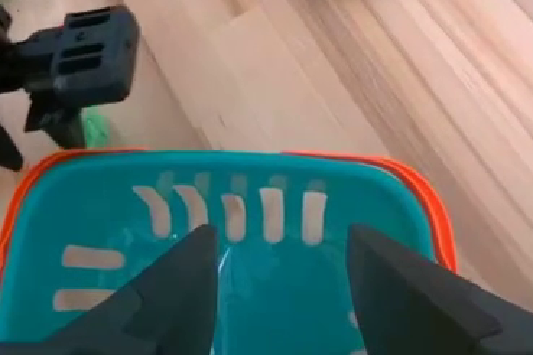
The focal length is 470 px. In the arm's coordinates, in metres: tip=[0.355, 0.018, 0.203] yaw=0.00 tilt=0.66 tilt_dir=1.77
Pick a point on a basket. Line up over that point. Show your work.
Basket: pixel (106, 204)
Where the gripper would land: (309, 274)
Gap right in the image ≈ -0.123 m
Gap up in the image ≈ 0.041 m
Image right, in the arm's axes = (cos(yaw), sin(yaw)) = (cos(0.00), sin(0.00)) = (1.000, 0.000)
Image up, in the arm's axes = (-sin(yaw), cos(yaw)) = (0.000, 1.000)
Move = gap right · image right + gap up · image up = -0.123 · (1.000, 0.000) + 0.041 · (0.000, 1.000) = (-0.123, 0.041) m
Goal = tip + move = (0.355, 0.018) + (-0.123, 0.041) = (0.232, 0.059) m
Distance to move = √((-0.123)² + 0.041²) = 0.130 m
Lined up already (within 0.02 m)? 0.130 ≥ 0.02, so no
